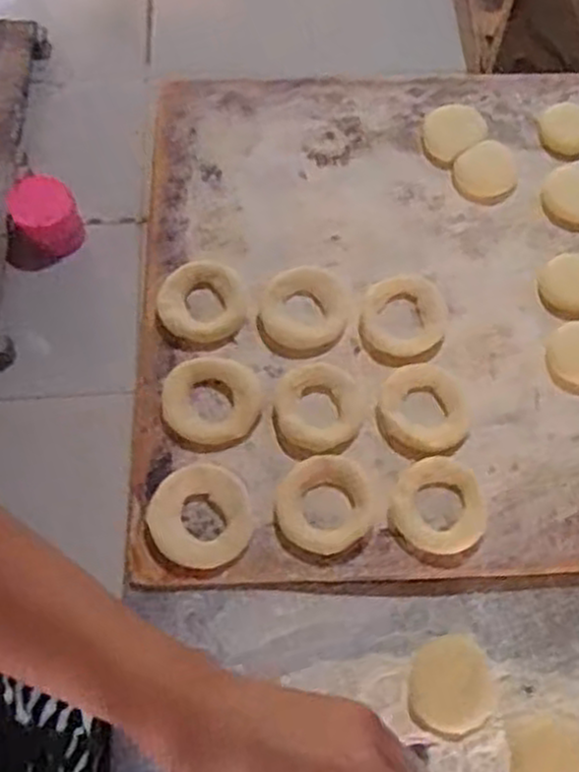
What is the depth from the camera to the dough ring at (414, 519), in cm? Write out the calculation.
Edge pixels: (437, 456), (437, 558)
True size across the line of sight ≈ 6.9 cm
Apparent size = 558 - 456 = 102 px
Focal length ≈ 780 px
Depth = focal length × true size / apparent size = 780 × 6.9 / 102 = 52.8 cm
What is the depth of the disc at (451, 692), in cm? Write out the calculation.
Edge pixels: (451, 634), (451, 739)
True size across the line of sight ≈ 6.8 cm
Apparent size = 739 - 634 = 105 px
Depth = focal length × true size / apparent size = 780 × 6.8 / 105 = 50.5 cm
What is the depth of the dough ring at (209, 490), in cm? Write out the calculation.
Edge pixels: (198, 463), (198, 572)
True size across the line of sight ≈ 7.3 cm
Apparent size = 572 - 463 = 109 px
Depth = focal length × true size / apparent size = 780 × 7.3 / 109 = 52.2 cm
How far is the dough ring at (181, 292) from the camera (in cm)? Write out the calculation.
Edge pixels: (155, 304), (248, 304)
True size across the line of sight ≈ 6.8 cm
Apparent size = 248 - 155 = 93 px
Depth = focal length × true size / apparent size = 780 × 6.8 / 93 = 57.0 cm
